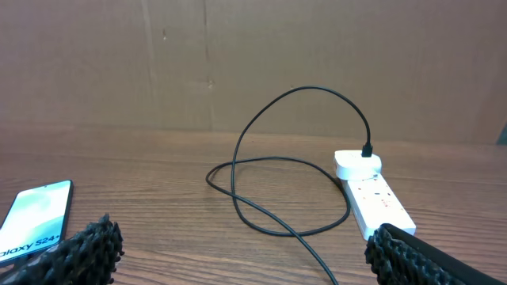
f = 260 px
How far is the phone from my fingertips?
1. 85 cm
2. 39 cm
3. 26 cm
4. 57 cm
Answer: 2. 39 cm
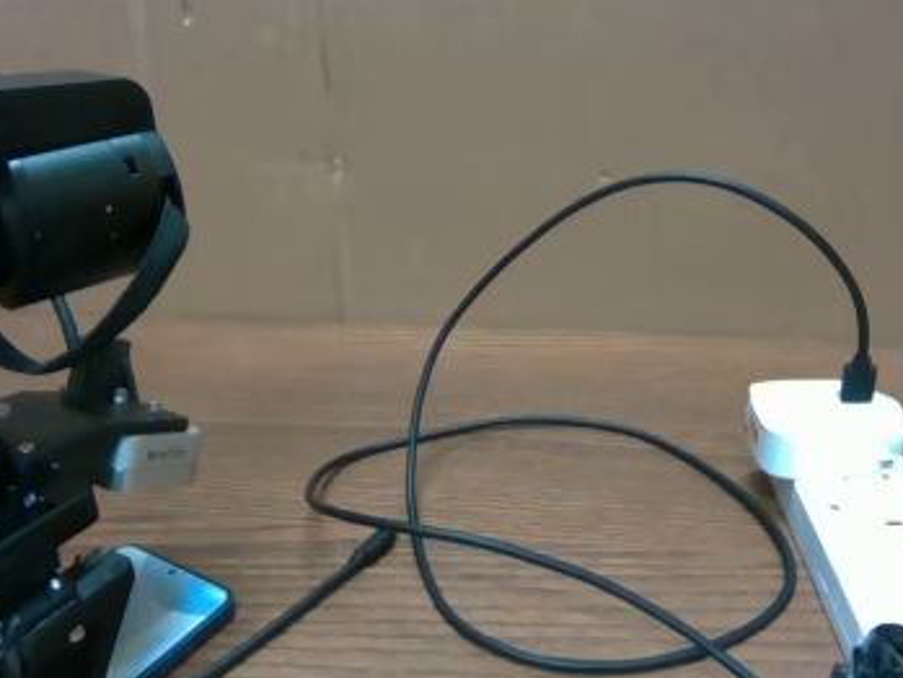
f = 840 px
How far is the charger located at (899, 575) from my fingertips?
1. 31 cm
2. 19 cm
Answer: 1. 31 cm
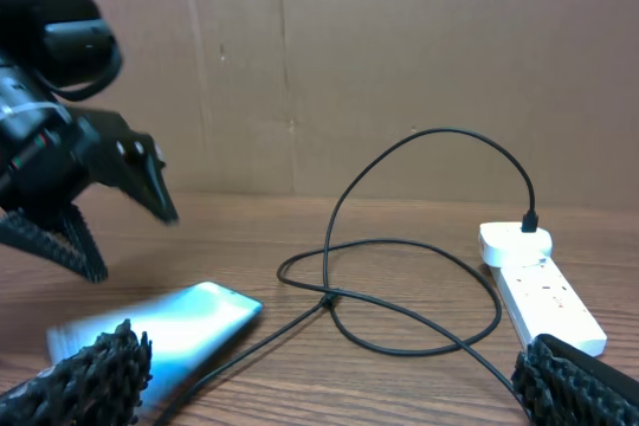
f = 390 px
How far is the phone from my fingertips?
1. 14 cm
2. 58 cm
3. 120 cm
4. 28 cm
Answer: 4. 28 cm
